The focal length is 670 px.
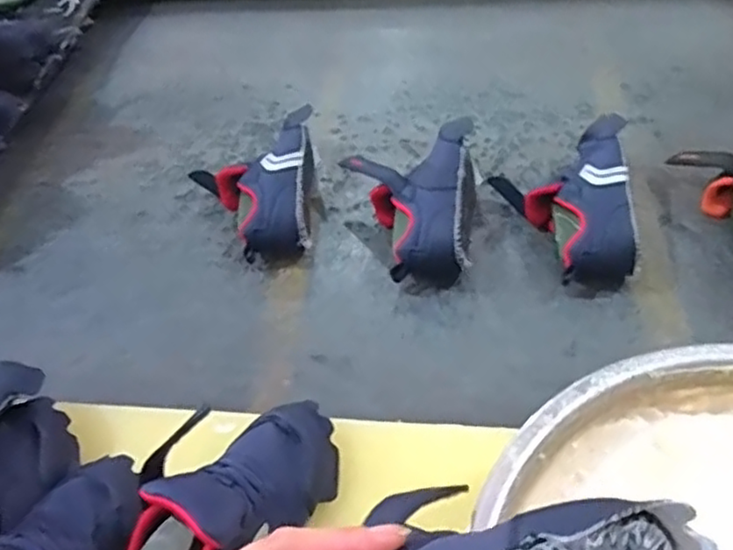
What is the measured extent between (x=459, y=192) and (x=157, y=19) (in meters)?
0.65

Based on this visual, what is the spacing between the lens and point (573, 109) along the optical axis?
828 millimetres

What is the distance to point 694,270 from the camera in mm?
641

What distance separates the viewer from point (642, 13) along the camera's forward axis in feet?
3.22

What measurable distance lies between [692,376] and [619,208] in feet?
0.79

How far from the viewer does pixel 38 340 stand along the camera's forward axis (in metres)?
0.64

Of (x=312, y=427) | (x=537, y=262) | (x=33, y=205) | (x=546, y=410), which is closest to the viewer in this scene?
(x=546, y=410)

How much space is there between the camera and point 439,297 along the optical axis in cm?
64.7

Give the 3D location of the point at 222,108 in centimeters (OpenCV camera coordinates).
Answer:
(-18.6, -21.5, 86.4)

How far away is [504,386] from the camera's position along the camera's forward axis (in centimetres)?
57.1

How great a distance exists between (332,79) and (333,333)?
42.4 cm

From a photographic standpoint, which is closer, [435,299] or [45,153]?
[435,299]

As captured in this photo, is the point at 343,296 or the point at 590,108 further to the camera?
the point at 590,108

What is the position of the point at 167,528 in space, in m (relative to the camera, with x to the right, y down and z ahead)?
(-0.118, 0.150, 0.396)

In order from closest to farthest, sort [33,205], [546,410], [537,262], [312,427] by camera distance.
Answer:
[546,410] → [312,427] → [537,262] → [33,205]

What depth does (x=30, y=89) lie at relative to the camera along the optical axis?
83.9cm

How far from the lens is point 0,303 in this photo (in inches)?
26.41

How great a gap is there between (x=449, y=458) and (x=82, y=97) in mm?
723

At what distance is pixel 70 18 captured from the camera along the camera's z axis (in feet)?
3.15

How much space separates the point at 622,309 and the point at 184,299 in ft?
1.38

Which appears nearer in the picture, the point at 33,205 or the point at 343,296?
the point at 343,296

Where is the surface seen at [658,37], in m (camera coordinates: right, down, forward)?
(0.406, -0.331, 0.932)

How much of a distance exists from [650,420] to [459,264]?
245 mm
